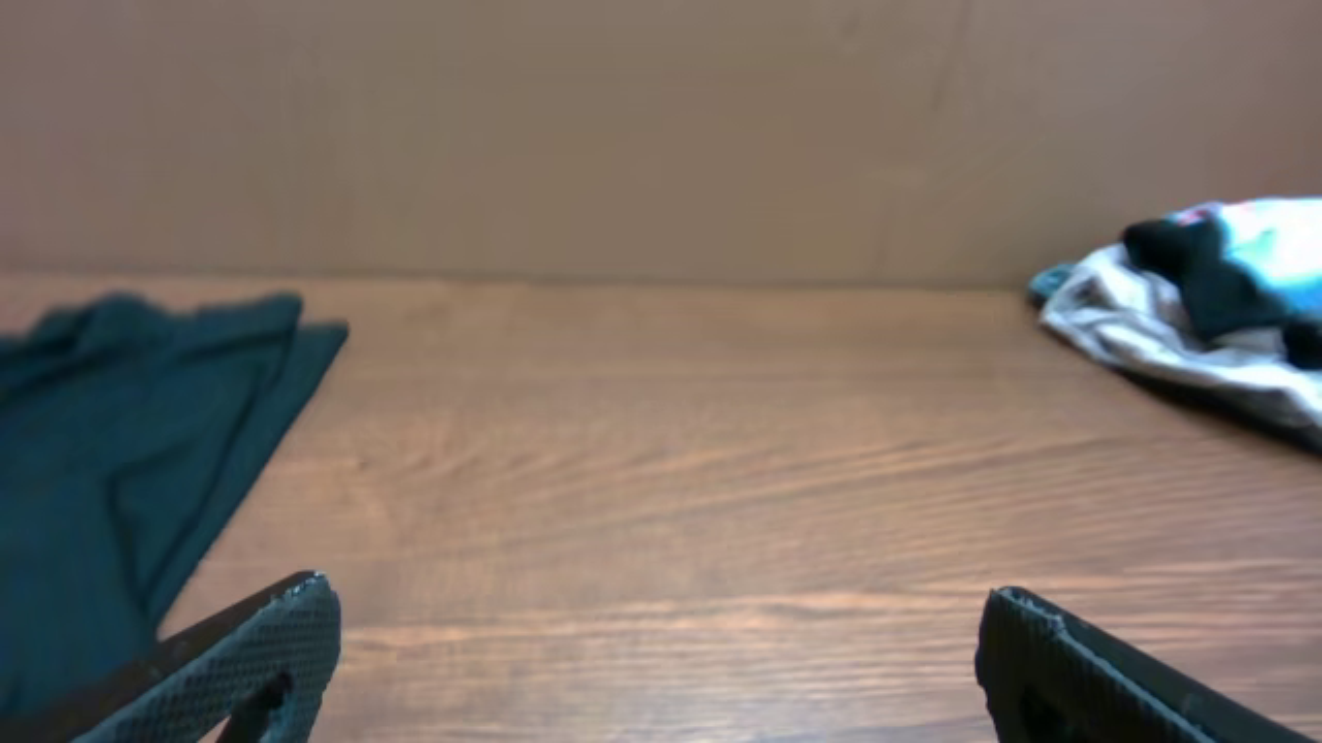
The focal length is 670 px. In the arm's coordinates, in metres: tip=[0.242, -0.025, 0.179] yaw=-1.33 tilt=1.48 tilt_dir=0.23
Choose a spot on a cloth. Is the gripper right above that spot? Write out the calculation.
Cloth: pixel (153, 399)
Going straight down, the gripper lands: below the picture
Gap right in the picture ≈ -0.295 m
Gap up in the picture ≈ 0.277 m
Picture right, in the arm's axes = (cos(yaw), sin(yaw)) = (cos(-1.33), sin(-1.33)) = (0.238, -0.971)
Picture up, in the arm's axes = (-sin(yaw), cos(yaw)) = (0.971, 0.238)
Move = gap right × picture right + gap up × picture up = -0.295 × (0.238, -0.971) + 0.277 × (0.971, 0.238) = (0.199, 0.352) m
New position = tip + move = (0.242, -0.025) + (0.199, 0.352) = (0.441, 0.327) m
Distance to move = √(0.199² + 0.352²) = 0.404 m
Lined up (within 0.02 m)? 0.404 ≥ 0.02, so no
